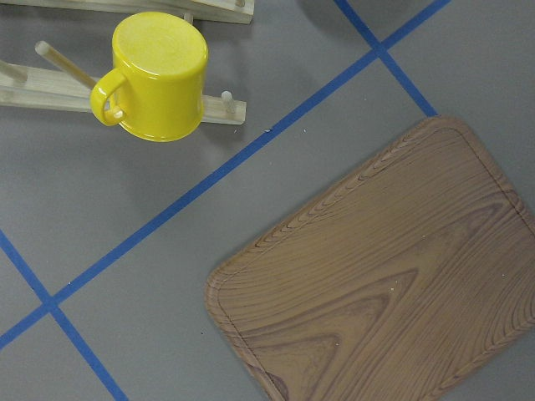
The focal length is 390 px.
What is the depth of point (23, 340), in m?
0.361
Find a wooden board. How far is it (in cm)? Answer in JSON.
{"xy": [389, 288], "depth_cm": 35.9}
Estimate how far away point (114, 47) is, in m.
0.263
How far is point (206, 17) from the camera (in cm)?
37.2
